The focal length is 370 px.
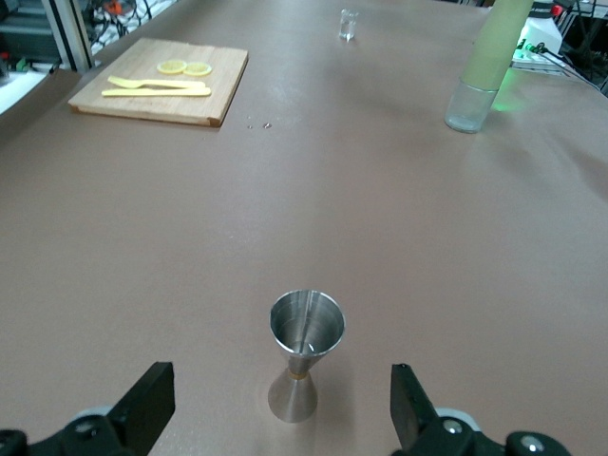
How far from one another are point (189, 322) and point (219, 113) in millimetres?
380

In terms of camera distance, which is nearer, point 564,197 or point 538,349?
point 538,349

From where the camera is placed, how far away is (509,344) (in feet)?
1.215

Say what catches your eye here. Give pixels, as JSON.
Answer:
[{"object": "jigger", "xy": [304, 352]}]

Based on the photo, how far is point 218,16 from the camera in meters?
1.045

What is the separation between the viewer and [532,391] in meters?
0.336

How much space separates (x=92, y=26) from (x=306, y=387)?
933 millimetres

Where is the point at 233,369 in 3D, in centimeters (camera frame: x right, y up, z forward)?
(-6.5, -12.0, 32.1)

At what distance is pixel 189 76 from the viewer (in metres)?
0.685

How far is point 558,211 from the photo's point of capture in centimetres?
54.7

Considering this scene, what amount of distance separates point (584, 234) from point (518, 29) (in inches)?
13.14

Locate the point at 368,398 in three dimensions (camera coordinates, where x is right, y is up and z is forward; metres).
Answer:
(0.053, -0.143, 0.316)

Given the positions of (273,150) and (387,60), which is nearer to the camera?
(273,150)

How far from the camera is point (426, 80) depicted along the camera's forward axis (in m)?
0.868

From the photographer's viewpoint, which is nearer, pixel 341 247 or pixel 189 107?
pixel 341 247

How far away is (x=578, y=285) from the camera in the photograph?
0.441 meters

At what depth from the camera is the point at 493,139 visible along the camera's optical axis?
2.259 feet

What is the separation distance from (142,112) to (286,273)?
38.2cm
